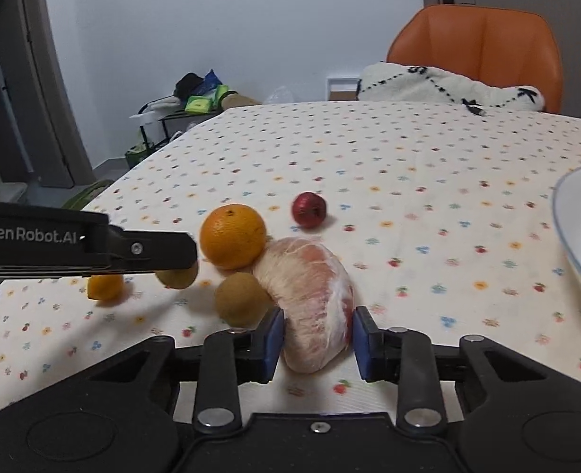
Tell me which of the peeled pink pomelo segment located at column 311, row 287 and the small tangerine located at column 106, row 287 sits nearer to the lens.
The peeled pink pomelo segment

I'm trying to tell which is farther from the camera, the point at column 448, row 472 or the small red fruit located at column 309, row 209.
The small red fruit located at column 309, row 209

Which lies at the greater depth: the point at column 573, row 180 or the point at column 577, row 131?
The point at column 577, row 131

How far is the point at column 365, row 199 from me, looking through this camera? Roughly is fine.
26 centimeters

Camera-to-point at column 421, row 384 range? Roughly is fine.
7 centimeters

